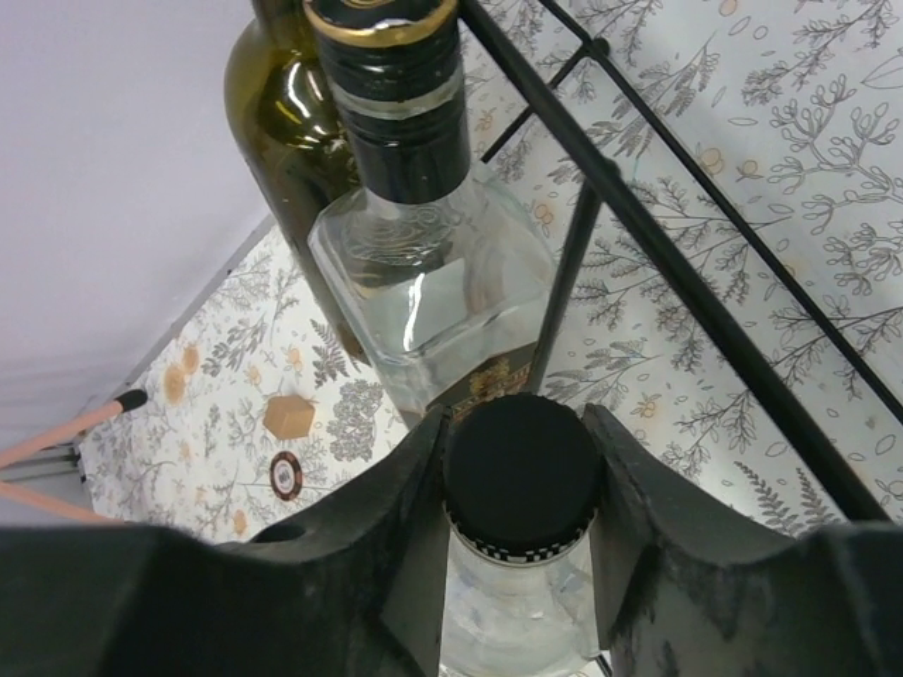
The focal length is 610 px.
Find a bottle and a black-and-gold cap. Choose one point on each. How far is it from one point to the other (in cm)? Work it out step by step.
Bottle: at (433, 257), depth ≈ 16.9 cm
Black-and-gold cap: at (388, 41), depth ≈ 11.1 cm
Offset across the image ≈ 3.1 cm
Depth offset = 16.9 - 11.1 = 5.8 cm
Straight-line distance = sqrt(offset across the image^2 + depth offset^2) = sqrt(3.1^2 + 5.8^2) = 6.6 cm
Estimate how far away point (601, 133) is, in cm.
33.6
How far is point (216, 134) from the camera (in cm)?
42.2
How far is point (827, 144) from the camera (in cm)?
27.3
